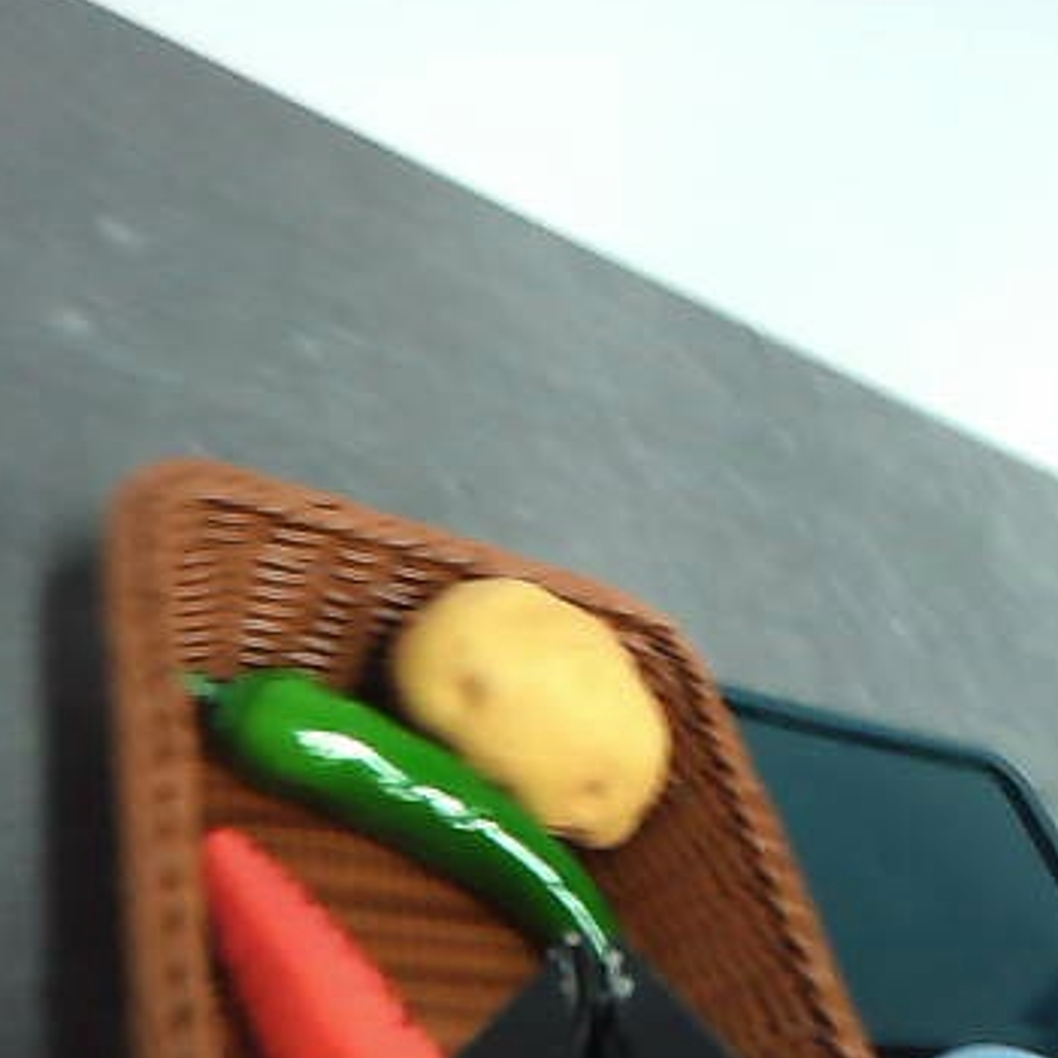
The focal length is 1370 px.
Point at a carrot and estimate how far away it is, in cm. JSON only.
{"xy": [315, 1020], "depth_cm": 30.1}
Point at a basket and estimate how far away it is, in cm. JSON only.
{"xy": [173, 893], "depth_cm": 26.7}
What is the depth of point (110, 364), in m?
0.468
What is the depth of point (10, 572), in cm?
38.1
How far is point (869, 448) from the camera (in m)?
0.853
